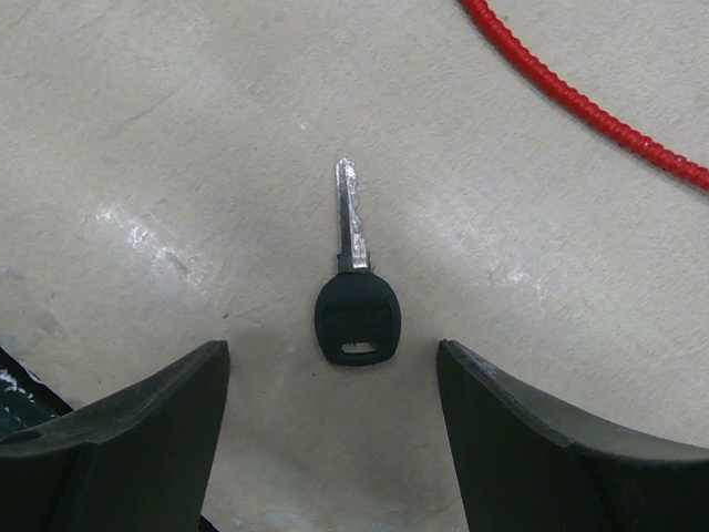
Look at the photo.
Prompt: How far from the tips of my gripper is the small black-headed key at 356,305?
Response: The small black-headed key at 356,305 is 18mm away.

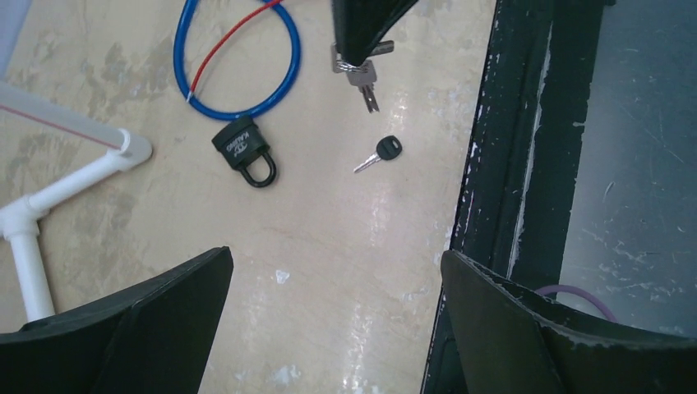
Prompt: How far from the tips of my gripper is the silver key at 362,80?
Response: The silver key at 362,80 is 130mm away.

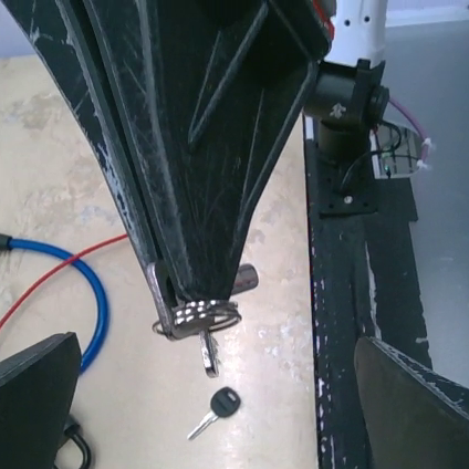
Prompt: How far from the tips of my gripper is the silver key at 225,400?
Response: The silver key at 225,400 is 338mm away.

